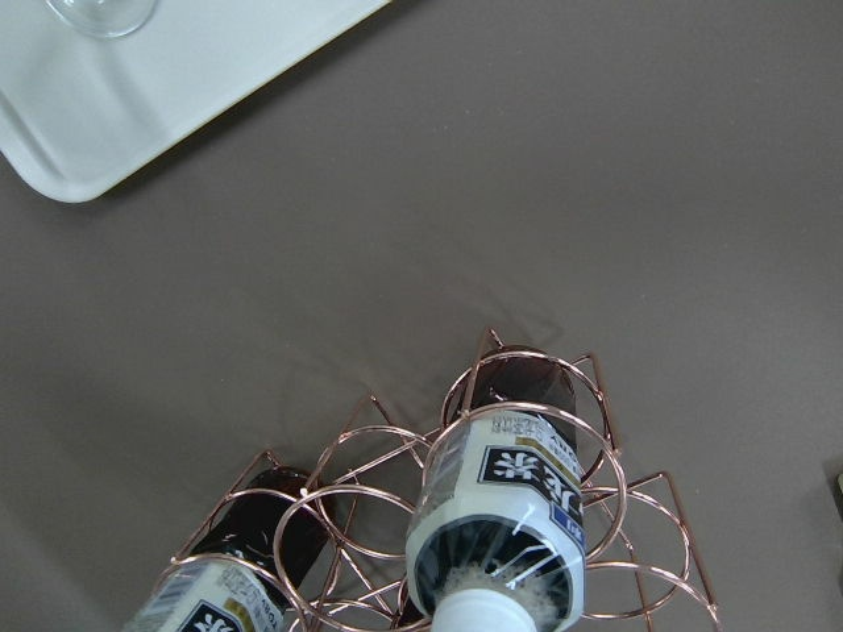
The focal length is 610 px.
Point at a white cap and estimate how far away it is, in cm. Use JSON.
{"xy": [472, 608], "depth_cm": 17.3}
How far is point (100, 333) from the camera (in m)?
0.392
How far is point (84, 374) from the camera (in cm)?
40.2
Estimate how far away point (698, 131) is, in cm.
32.9
